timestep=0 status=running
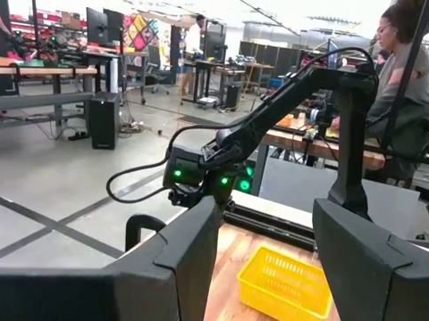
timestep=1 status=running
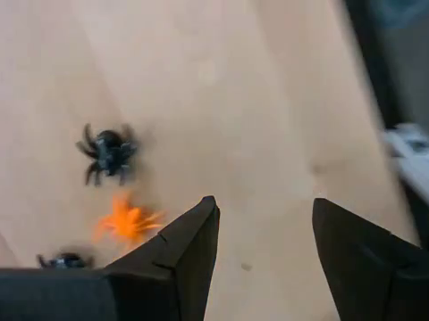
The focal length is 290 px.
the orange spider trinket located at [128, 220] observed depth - 0.16 meters
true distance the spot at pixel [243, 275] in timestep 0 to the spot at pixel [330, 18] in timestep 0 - 5.49 meters
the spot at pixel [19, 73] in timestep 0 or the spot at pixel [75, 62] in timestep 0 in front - The spot at pixel [19, 73] in timestep 0
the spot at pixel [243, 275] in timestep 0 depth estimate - 0.49 meters
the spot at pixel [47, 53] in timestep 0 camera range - 3.69 meters
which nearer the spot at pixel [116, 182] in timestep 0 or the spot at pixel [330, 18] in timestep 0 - The spot at pixel [116, 182] in timestep 0
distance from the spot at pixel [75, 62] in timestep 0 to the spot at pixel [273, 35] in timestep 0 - 3.35 meters
